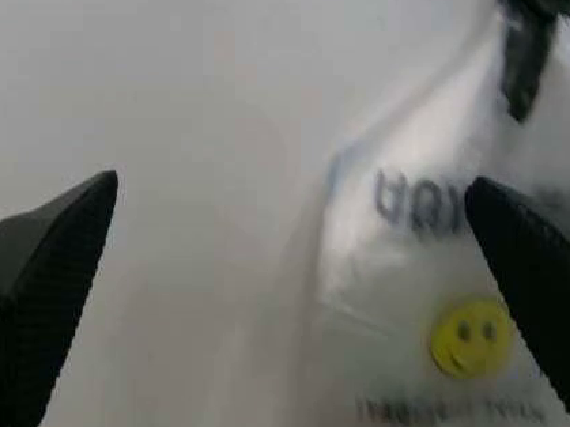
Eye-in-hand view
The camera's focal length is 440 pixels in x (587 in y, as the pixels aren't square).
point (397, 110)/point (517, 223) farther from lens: point (397, 110)
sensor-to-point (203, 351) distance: 41.9 cm
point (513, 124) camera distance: 40.1 cm
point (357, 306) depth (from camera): 38.2 cm
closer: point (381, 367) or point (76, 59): point (76, 59)
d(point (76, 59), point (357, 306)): 27.5 cm
